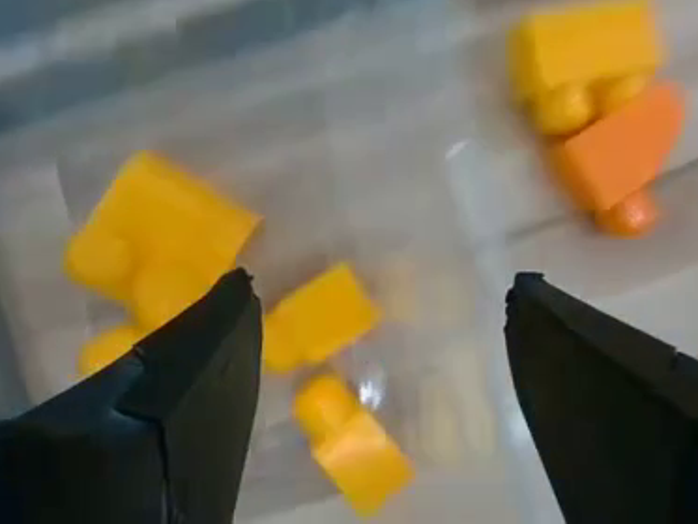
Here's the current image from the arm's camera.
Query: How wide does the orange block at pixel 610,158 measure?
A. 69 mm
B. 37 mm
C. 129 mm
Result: B. 37 mm
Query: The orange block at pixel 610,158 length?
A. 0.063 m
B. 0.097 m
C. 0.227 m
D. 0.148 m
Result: A. 0.063 m
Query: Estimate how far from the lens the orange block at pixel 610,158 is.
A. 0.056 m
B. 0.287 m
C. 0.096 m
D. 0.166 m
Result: B. 0.287 m
